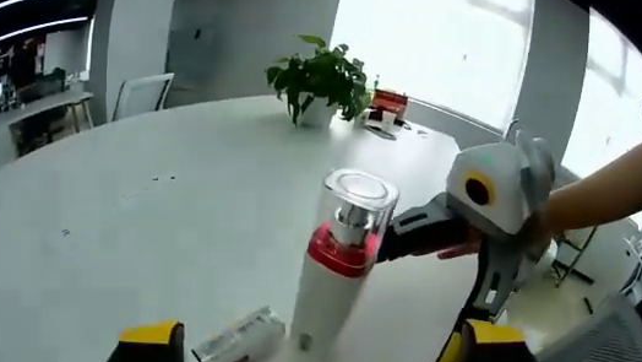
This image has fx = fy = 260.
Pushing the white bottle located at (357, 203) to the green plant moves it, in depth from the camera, farther
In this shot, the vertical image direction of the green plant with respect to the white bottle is up.
